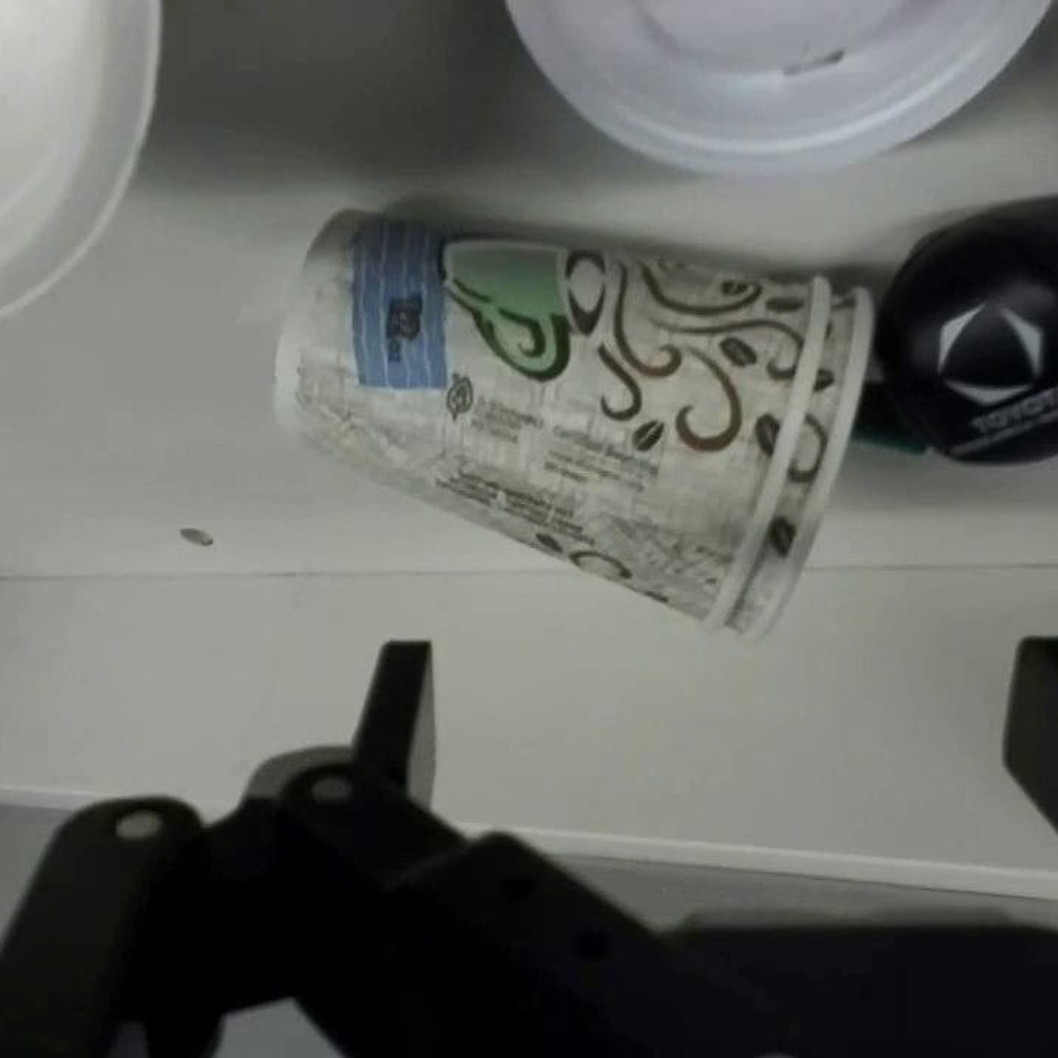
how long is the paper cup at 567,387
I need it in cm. around 11.7 centimeters
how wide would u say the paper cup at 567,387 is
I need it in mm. 71 millimeters or so.
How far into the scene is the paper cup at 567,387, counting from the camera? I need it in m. 0.238 meters, roughly.
